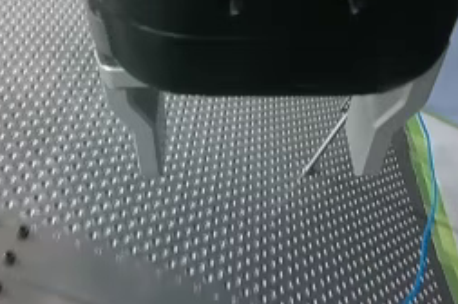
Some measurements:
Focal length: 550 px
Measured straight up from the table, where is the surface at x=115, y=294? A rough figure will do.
0 cm
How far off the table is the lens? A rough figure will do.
39 cm
